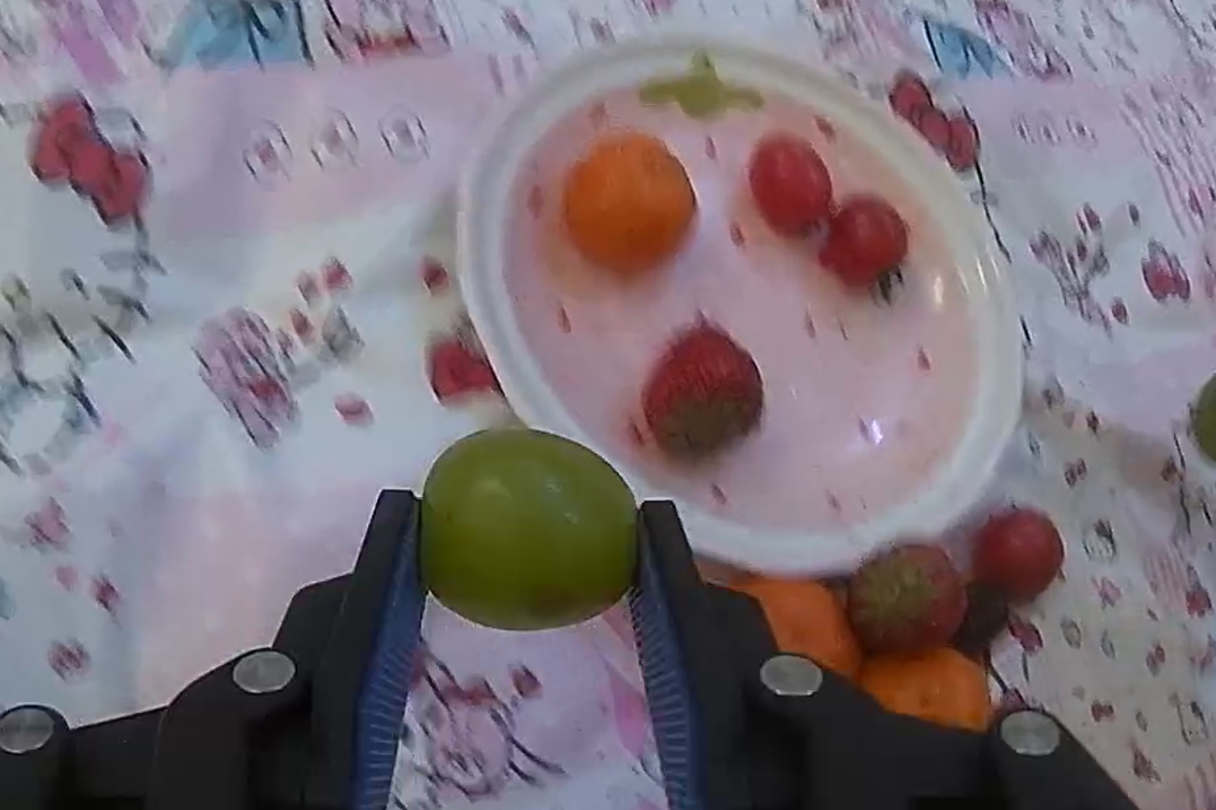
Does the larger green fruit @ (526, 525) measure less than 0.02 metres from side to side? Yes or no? no
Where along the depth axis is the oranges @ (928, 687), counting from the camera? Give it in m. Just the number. 0.171
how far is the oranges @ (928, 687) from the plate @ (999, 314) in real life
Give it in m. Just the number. 0.145
